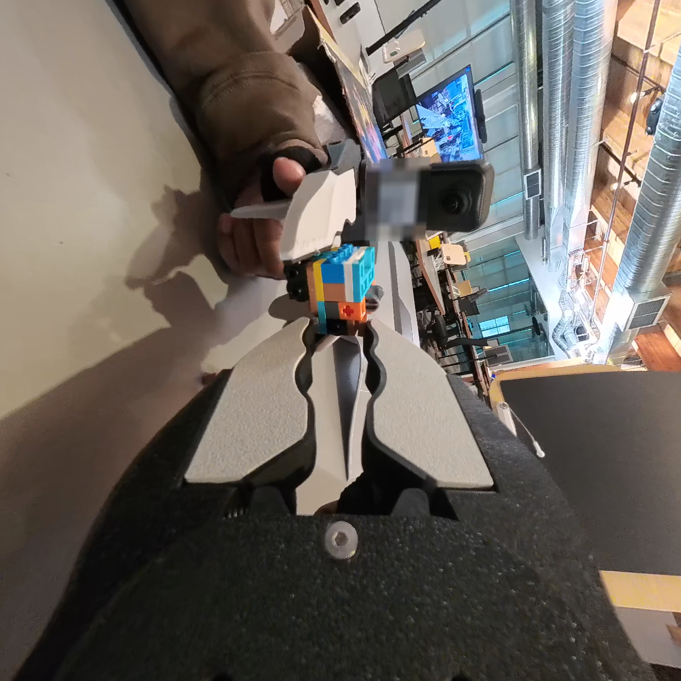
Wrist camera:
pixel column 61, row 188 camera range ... 15 centimetres
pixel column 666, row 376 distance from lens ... 49 centimetres
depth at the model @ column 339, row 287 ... 12 centimetres
